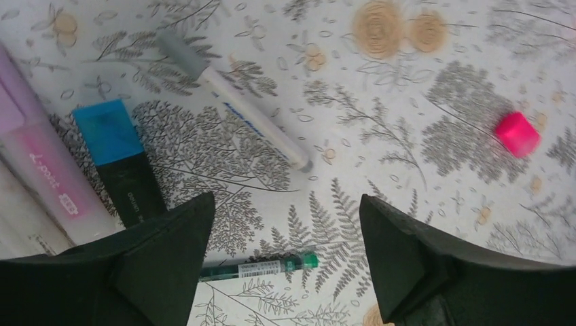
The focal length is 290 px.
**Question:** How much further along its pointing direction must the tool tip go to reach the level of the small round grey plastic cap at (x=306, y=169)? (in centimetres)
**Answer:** 5.1 centimetres

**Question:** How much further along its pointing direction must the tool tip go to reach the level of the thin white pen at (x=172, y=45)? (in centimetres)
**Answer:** 8.1 centimetres

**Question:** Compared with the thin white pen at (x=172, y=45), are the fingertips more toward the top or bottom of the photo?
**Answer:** bottom

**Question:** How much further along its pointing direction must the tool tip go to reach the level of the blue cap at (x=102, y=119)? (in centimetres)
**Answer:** 3.9 centimetres

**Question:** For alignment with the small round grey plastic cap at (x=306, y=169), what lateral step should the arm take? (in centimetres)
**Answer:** right by 1.4 centimetres

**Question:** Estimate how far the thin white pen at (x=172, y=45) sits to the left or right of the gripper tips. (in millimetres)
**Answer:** left by 66 millimetres

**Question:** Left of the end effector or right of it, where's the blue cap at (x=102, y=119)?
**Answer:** left

